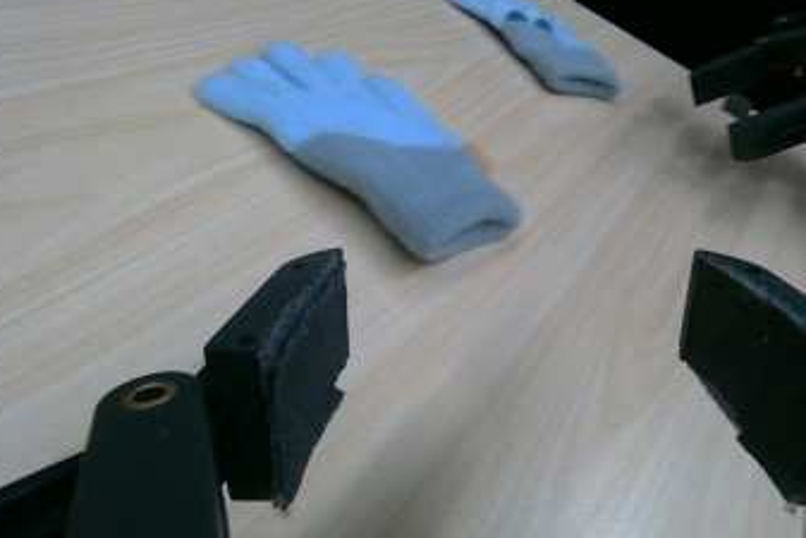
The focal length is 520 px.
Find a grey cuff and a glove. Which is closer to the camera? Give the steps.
Grey cuff: at (570, 68), depth ≈ 30.9 cm
Glove: at (343, 115), depth ≈ 20.7 cm
Comparison: 20.7 < 30.9
Closer to the camera: glove
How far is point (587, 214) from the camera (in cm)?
23.9
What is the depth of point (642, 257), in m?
0.230
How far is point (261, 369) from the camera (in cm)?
6.4
